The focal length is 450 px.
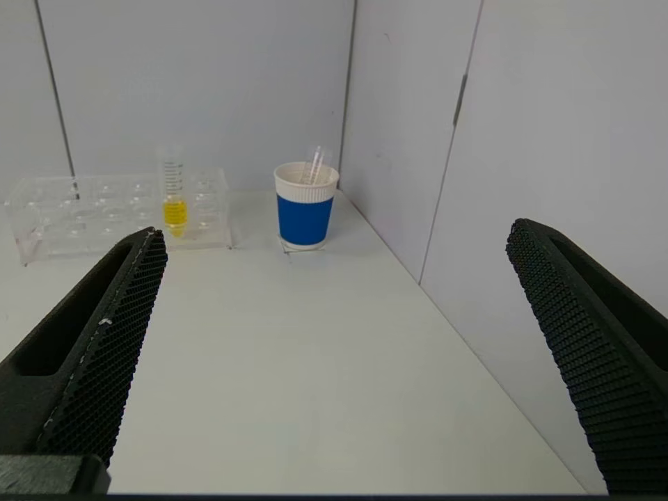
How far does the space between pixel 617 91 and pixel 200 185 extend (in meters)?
0.42

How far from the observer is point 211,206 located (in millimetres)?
527

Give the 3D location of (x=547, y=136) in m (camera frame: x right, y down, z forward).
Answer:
(0.147, -0.079, 0.325)

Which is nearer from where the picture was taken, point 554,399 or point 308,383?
point 554,399

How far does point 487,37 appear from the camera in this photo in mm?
376

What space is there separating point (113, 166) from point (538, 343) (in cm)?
57.6

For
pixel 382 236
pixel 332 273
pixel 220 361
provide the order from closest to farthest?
pixel 220 361, pixel 332 273, pixel 382 236

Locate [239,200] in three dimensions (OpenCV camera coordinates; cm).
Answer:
(-14.1, -7.4, 66.7)

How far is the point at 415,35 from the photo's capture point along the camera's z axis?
482mm

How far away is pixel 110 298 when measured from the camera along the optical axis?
0.299 ft

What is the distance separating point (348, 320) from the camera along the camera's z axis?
45.4 centimetres

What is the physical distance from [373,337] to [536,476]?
0.557 ft

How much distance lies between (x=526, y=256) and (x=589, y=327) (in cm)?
3.1

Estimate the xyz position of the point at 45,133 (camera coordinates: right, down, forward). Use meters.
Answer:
(-0.385, -0.156, 0.576)

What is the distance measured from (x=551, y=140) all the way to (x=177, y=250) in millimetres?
405

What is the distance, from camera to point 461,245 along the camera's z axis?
0.43 meters

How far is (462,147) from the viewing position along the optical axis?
0.42m

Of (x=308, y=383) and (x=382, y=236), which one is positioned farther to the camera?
(x=382, y=236)

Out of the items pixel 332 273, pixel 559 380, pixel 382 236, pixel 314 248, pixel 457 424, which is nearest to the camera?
pixel 559 380

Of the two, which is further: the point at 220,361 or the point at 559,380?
the point at 220,361

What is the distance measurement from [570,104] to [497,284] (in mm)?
151

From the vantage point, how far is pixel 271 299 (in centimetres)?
47.0

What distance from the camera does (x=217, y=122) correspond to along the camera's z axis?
0.64 metres
